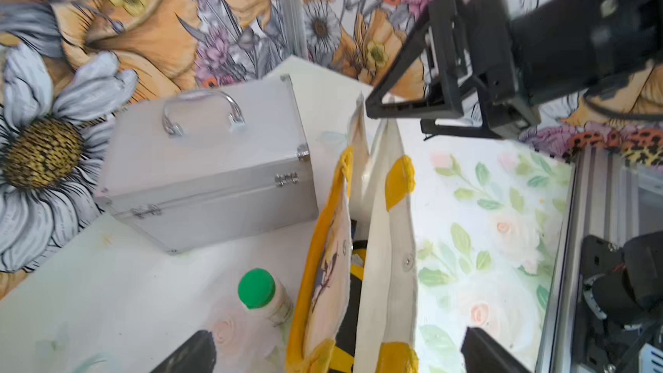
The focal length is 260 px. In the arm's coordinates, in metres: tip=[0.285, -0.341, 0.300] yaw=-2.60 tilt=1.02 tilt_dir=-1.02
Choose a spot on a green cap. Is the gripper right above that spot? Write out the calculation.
Green cap: at (255, 284)
Going straight down, the gripper lands at: (343, 364)
Gap right in the picture ≈ -0.100 m
Gap up in the picture ≈ 0.071 m
Picture right, in the arm's axes = (cos(yaw), sin(yaw)) = (cos(-2.60), sin(-2.60)) = (-0.857, -0.516)
Picture up, in the arm's axes = (-sin(yaw), cos(yaw)) = (0.516, -0.857)
Move = gap right × picture right + gap up × picture up = -0.100 × (-0.857, -0.516) + 0.071 × (0.516, -0.857) = (0.122, -0.009) m
Goal = tip + move = (0.285, -0.341) + (0.122, -0.009) = (0.407, -0.350) m
Length of the move = √(0.122² + (-0.009)²) = 0.122 m
Lined up (within 0.02 m)? 0.122 ≥ 0.02, so no
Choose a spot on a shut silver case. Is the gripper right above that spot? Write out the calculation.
Shut silver case: at (211, 184)
Going straight down, the gripper lands at: (343, 364)
Gap right in the picture ≈ -0.164 m
Gap up in the picture ≈ 0.178 m
Picture right, in the arm's axes = (cos(yaw), sin(yaw)) = (cos(-2.60), sin(-2.60)) = (-0.857, -0.516)
Picture up, in the arm's axes = (-sin(yaw), cos(yaw)) = (0.516, -0.857)
Move = gap right × picture right + gap up × picture up = -0.164 × (-0.857, -0.516) + 0.178 × (0.516, -0.857) = (0.232, -0.068) m
Goal = tip + move = (0.285, -0.341) + (0.232, -0.068) = (0.517, -0.409) m
Length of the move = √(0.232² + (-0.068)²) = 0.242 m
Lined up (within 0.02 m)? 0.242 ≥ 0.02, so no
